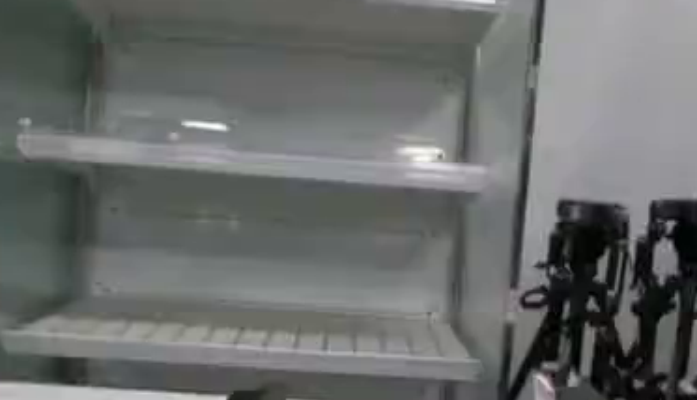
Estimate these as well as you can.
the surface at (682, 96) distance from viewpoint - 1.78 metres
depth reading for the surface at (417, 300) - 1.54 metres
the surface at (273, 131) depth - 1.56 metres
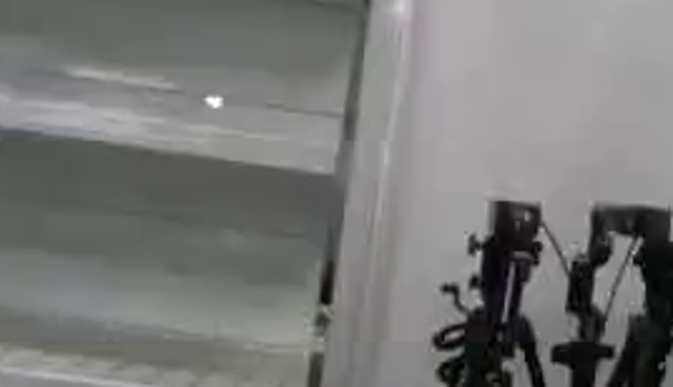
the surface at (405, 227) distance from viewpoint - 1.70 metres
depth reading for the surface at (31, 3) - 1.65 metres
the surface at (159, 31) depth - 1.63 metres
